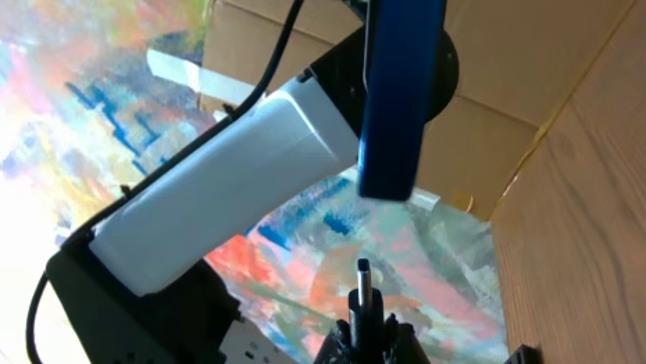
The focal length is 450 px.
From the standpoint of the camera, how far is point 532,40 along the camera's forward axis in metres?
0.681

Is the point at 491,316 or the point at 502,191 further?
the point at 491,316

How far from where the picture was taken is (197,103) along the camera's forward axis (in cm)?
91.3

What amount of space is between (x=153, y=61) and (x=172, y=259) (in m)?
0.708

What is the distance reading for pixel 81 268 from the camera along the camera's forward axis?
0.274 meters

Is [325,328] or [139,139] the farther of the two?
[325,328]

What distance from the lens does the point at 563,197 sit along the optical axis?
1.979 ft

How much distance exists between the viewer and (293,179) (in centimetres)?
25.0

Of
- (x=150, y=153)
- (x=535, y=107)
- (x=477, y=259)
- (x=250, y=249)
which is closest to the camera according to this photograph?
(x=535, y=107)

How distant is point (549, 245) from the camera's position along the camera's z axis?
0.594 m

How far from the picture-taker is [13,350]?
5.137ft

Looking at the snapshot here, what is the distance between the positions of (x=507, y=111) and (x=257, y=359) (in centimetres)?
60.1

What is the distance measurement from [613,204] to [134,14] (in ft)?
2.732

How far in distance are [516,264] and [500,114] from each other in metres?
0.259

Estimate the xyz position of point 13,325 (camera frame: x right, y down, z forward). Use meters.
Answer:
(-0.984, 0.461, 1.485)

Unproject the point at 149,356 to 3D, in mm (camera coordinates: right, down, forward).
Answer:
(-111, 112, 292)

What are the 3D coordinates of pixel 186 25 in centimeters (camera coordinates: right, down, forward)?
(-24.2, -27.9, 83.8)

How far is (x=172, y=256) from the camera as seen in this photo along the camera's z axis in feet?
0.918

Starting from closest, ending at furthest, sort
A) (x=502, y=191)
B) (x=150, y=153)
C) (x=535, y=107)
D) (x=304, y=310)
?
(x=535, y=107) → (x=502, y=191) → (x=150, y=153) → (x=304, y=310)

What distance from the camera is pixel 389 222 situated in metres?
0.951

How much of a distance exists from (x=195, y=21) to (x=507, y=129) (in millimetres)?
585

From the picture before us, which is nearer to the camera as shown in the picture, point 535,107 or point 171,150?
point 535,107

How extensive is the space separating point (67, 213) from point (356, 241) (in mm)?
725
